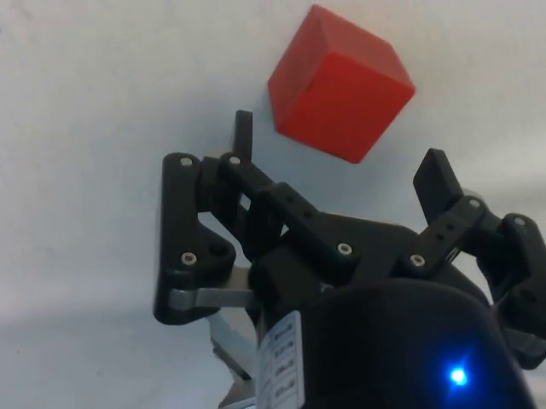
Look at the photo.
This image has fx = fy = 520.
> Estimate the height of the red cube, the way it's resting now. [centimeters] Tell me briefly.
In this pose, the height of the red cube is 5.2 centimeters.
